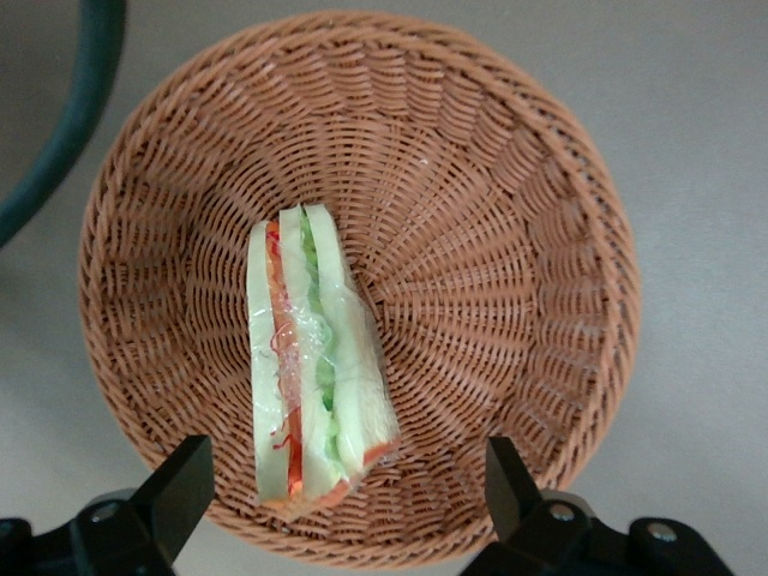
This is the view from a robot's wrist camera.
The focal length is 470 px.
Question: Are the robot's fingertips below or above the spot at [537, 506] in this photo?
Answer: above

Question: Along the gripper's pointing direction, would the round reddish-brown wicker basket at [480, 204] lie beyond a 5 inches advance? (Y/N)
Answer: N

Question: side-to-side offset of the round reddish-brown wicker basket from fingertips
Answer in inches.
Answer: right: 2.5

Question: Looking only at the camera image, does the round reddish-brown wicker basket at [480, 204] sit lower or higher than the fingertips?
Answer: higher

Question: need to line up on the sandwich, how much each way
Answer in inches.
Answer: left: 0.7 and up: 0.7

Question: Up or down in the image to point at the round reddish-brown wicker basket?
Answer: up

